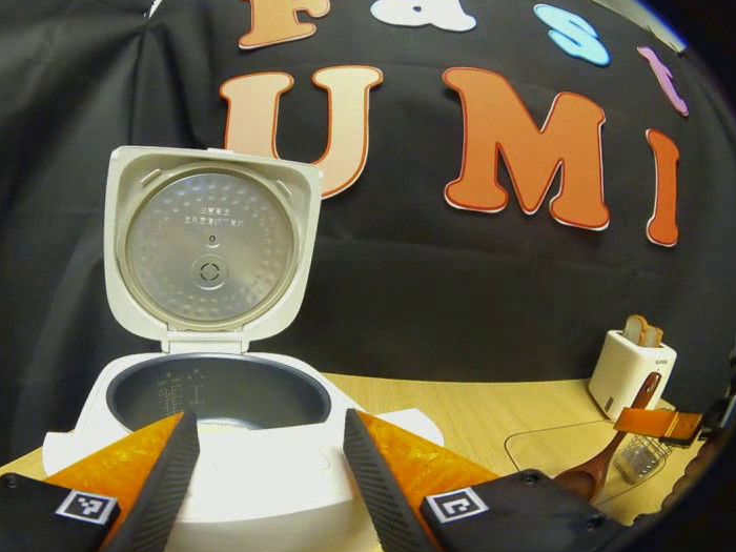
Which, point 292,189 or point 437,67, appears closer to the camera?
point 292,189

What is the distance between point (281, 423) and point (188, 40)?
967 mm

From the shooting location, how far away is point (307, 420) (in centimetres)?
30.6

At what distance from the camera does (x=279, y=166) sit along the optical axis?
33.6 cm

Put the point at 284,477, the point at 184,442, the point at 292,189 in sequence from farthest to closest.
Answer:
the point at 292,189
the point at 284,477
the point at 184,442

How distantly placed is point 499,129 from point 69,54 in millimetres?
924

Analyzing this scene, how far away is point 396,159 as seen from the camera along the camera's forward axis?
56.0cm

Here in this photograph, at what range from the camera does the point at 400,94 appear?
21.10 inches

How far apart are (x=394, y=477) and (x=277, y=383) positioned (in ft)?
0.94

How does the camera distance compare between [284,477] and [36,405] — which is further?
[36,405]

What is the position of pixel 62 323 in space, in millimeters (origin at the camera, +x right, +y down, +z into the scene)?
(-574, 111, 443)

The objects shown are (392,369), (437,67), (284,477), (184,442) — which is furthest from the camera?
(392,369)

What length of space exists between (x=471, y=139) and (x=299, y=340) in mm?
543

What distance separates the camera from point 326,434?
0.17 metres

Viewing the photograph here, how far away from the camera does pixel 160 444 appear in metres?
0.10

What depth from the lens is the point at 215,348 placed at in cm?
36.2

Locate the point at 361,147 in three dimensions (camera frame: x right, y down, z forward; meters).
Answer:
(0.000, -0.254, 0.557)

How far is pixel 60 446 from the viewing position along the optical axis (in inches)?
3.76

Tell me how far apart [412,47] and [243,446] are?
72.7 cm

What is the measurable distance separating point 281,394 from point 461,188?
462mm

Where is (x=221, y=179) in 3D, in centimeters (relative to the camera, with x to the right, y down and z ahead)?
(-14.7, -11.6, 31.2)

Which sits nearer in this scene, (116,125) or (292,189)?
(292,189)

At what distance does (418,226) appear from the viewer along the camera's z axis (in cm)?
58.5
